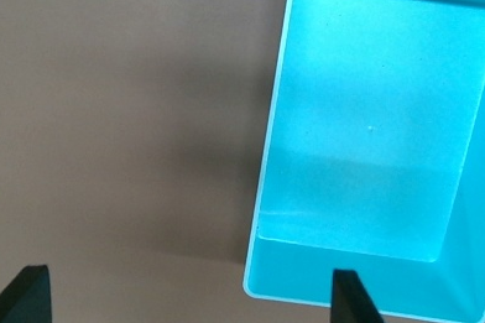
[request] What vertical correction in the tool frame aligns the tool tip with the blue box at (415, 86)?
[reply] You need 41mm up.
[request] how far is the blue box in front of gripper along the direction its pointing
[reply] 359mm along the approach axis.
[request] Does the blue box lie on the left-hand or right-hand side of the gripper?
[reply] It's right for the blue box.
